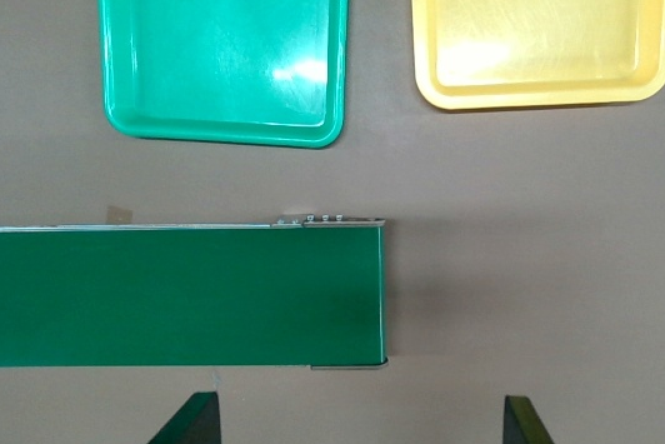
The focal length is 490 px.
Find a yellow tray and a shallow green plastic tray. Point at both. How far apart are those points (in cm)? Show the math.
Yellow tray: at (529, 18), depth ~ 51.1 cm
Shallow green plastic tray: at (224, 20), depth ~ 51.4 cm
Offset in the image plane ~ 32.5 cm
Depth offset = 51.4 - 51.1 = 0.3 cm
Total distance = sqrt(offset in the image plane**2 + depth offset**2) = sqrt(32.5**2 + 0.3**2) = 32.5 cm
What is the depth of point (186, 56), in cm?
52.1
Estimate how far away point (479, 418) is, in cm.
60.5
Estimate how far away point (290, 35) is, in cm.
51.7
